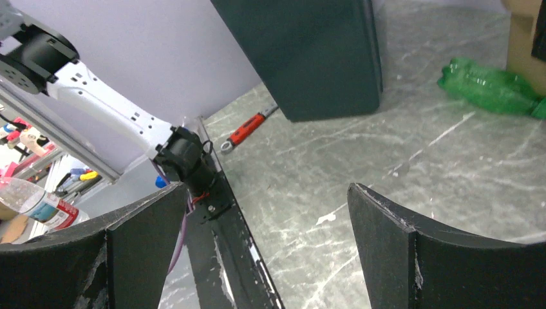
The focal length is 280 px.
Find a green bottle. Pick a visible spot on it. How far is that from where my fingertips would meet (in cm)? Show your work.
Where the fingertips would meet: at (267, 188), depth ≈ 14.9 cm
Green bottle: at (494, 88), depth ≈ 43.0 cm
Ahead = object depth − fingertip depth = 43.0 − 14.9 = 28.1 cm
Right of the fingertips ≈ 34.2 cm
Down from the fingertips ≈ -12.0 cm
Total distance = √(ahead² + right² + down²) = √(28.1² + 34.2² + (-12.0)²) = 45.9 cm
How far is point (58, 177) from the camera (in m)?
0.975
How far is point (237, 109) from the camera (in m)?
0.792
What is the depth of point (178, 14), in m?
0.678
